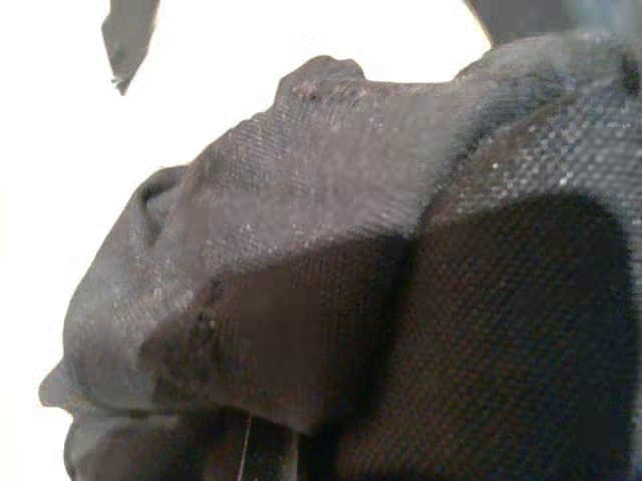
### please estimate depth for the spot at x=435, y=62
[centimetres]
19.2 cm, roughly.

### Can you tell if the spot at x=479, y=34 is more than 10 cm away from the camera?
yes

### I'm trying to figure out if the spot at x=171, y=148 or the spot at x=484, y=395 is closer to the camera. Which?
The nearer one is the spot at x=484, y=395.

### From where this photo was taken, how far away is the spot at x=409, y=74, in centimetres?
I'd estimate 19.8 cm.

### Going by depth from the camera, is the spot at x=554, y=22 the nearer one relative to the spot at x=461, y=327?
no

